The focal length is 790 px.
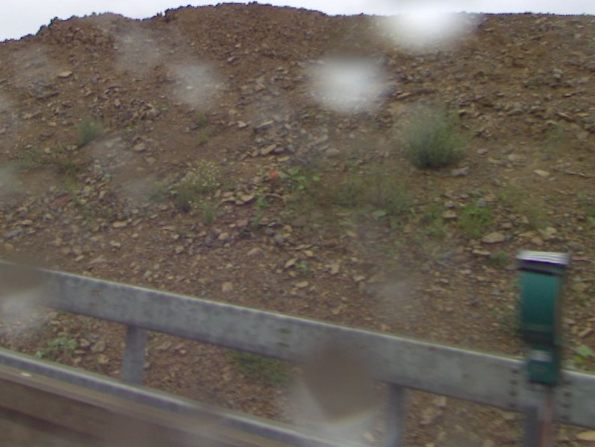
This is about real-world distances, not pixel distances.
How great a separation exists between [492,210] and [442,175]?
35.5 inches

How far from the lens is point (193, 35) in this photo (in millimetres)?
13801

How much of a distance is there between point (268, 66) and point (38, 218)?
4.65 metres

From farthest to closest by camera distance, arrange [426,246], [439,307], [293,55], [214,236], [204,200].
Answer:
[293,55], [204,200], [214,236], [426,246], [439,307]

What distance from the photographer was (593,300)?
275 inches

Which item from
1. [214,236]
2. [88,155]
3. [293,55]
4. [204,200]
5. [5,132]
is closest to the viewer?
[214,236]

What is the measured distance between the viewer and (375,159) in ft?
31.4

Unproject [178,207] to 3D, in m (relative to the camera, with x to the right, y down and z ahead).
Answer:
(-1.38, -0.17, 9.07)

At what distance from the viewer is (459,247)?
25.7 ft

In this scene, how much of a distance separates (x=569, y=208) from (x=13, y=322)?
18.2 ft

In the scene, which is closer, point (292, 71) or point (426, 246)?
point (426, 246)

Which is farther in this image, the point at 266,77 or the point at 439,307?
the point at 266,77

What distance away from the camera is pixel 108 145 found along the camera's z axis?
425 inches

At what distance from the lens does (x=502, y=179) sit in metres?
8.92

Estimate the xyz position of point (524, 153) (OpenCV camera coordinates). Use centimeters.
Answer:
(252, -77, 946)

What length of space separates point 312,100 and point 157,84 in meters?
2.67

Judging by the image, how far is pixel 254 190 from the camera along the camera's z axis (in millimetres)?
8542

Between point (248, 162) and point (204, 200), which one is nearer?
point (204, 200)

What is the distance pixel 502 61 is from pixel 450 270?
474cm

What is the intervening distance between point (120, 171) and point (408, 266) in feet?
13.7

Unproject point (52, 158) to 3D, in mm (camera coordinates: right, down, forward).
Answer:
(-3333, -850, 10438)

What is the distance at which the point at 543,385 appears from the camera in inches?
242

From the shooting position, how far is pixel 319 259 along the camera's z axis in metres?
7.78
